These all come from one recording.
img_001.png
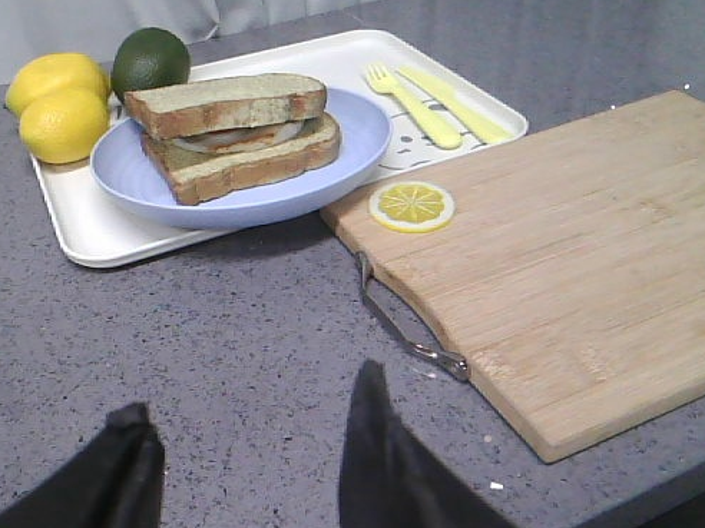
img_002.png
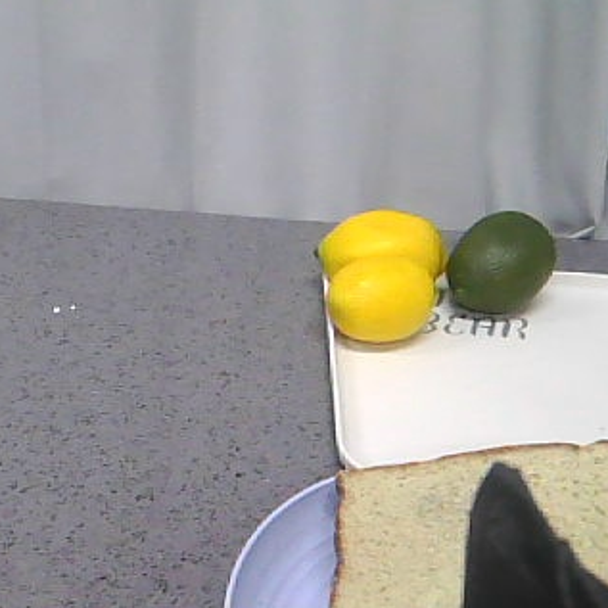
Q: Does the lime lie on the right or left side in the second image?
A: right
